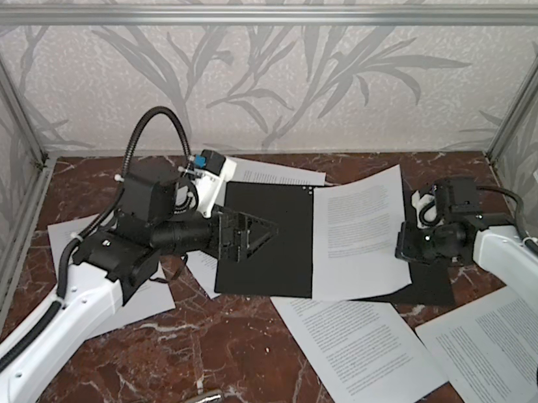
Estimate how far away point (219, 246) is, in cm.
65.8
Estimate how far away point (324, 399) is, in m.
0.854
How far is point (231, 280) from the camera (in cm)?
100.3
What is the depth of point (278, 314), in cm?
95.4
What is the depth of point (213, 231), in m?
0.672
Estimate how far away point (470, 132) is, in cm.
124.1
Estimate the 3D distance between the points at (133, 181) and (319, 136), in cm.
74.5
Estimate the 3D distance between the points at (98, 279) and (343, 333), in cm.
56.8
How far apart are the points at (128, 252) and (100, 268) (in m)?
0.037
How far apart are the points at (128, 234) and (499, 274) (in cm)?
47.9
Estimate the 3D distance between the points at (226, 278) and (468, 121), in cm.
73.4
